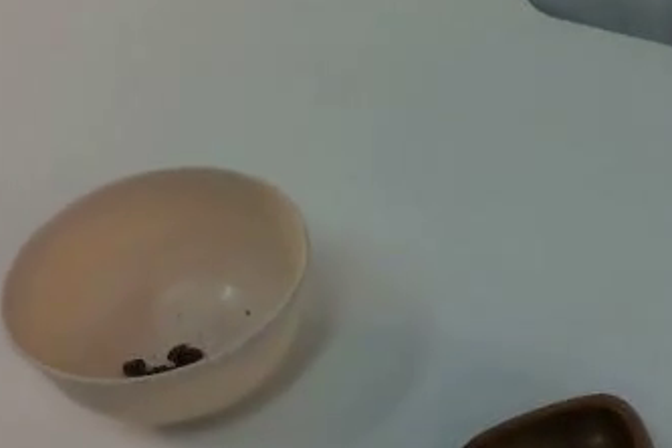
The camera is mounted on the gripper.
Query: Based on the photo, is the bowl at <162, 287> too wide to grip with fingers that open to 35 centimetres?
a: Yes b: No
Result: b
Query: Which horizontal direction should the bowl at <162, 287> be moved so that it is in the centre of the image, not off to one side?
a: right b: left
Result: a
